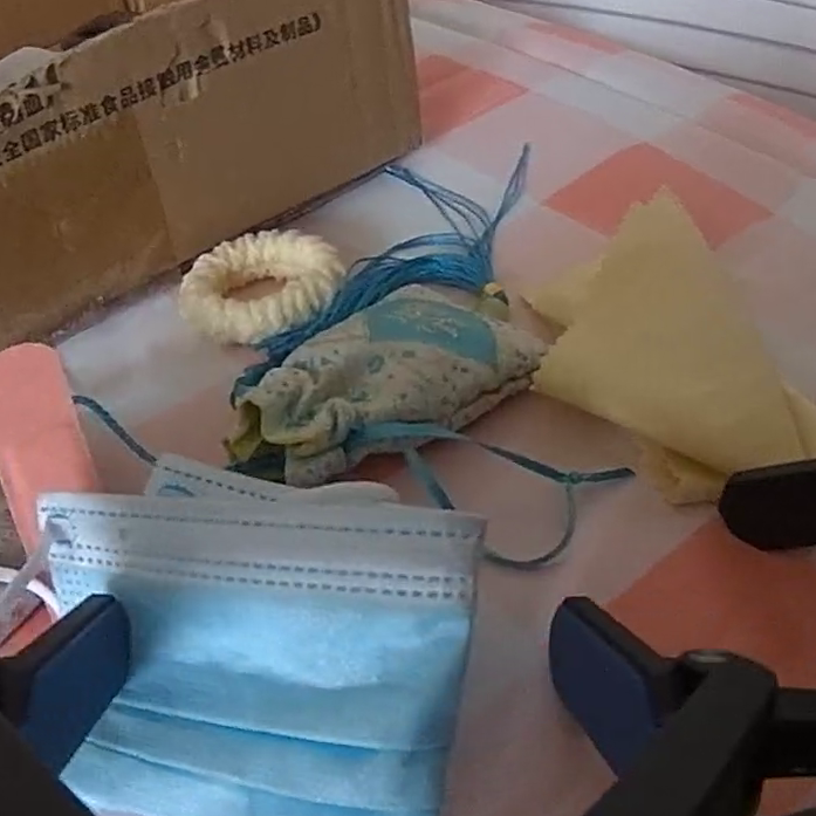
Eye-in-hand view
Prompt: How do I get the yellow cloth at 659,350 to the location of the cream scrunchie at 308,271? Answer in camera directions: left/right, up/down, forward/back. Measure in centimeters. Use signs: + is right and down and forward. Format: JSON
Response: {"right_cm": -8.0, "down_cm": -2.6, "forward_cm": 6.0}

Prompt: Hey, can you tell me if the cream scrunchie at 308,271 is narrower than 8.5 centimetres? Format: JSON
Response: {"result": true}

